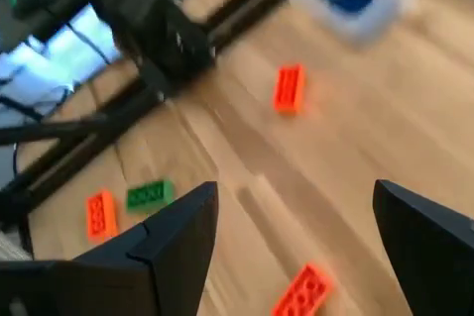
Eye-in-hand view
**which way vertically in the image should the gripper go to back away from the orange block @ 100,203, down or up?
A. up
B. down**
A

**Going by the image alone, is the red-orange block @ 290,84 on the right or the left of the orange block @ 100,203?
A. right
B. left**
A

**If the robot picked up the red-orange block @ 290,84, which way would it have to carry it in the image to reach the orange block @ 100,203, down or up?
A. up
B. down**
B

